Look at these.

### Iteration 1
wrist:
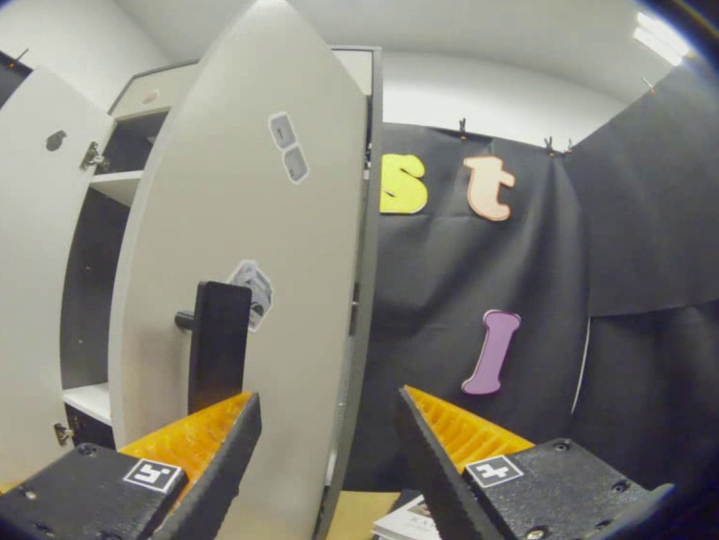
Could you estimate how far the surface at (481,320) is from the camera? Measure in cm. 106.0 cm.
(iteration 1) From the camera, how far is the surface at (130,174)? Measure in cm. 44.0 cm.

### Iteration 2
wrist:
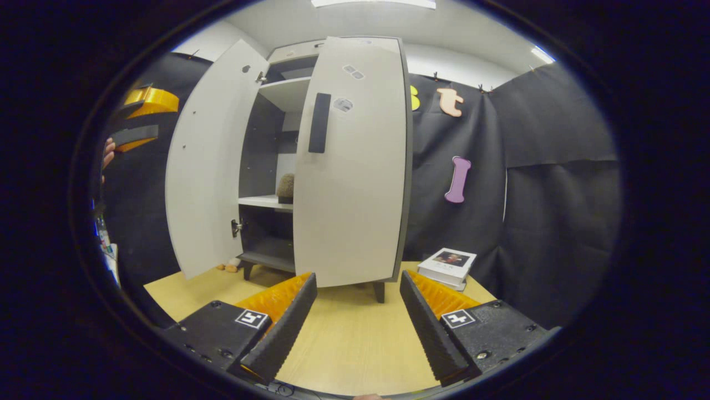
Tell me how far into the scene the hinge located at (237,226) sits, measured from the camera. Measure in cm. 54.2 cm.
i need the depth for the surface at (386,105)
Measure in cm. 45.0 cm.
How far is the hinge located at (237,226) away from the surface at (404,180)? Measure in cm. 59.7 cm.
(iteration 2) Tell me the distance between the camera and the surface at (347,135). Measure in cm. 43.1 cm.
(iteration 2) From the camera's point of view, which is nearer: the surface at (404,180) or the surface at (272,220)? The surface at (404,180).
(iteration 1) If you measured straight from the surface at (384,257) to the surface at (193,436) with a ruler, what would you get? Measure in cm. 101.5 cm.
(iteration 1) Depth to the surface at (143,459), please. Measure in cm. 5.8 cm.
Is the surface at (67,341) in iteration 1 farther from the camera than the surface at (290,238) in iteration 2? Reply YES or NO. NO.
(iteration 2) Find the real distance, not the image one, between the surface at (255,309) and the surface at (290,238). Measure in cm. 78.0 cm.
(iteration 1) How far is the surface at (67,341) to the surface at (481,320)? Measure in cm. 123.6 cm.
